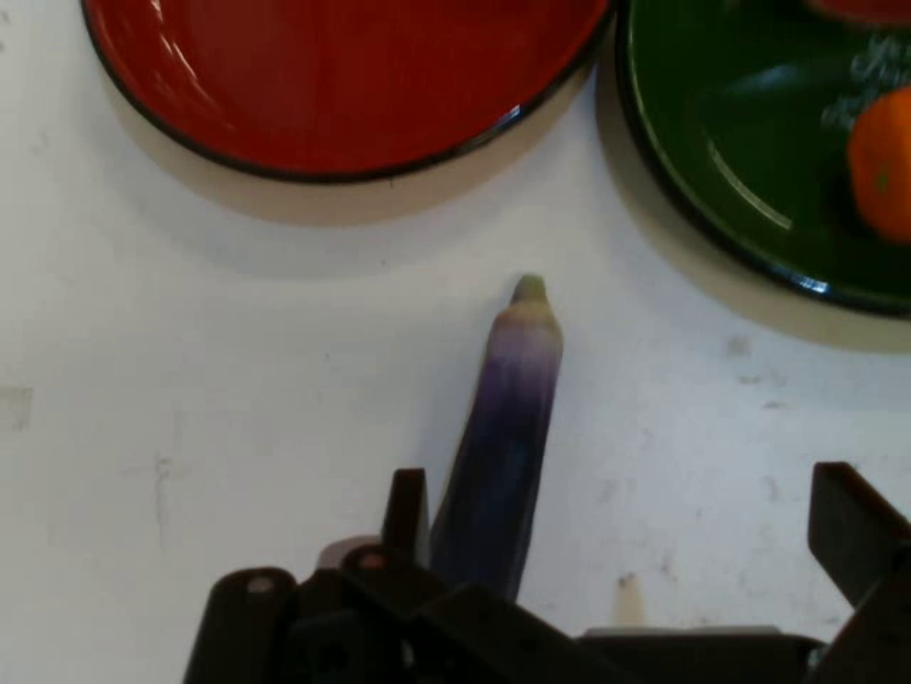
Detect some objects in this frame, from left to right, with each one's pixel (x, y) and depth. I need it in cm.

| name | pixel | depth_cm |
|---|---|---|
| red object | [315, 90] | 39.1 |
| purple eggplant | [481, 532] | 29.5 |
| green plate | [743, 111] | 36.2 |
| orange fruit | [878, 153] | 31.2 |

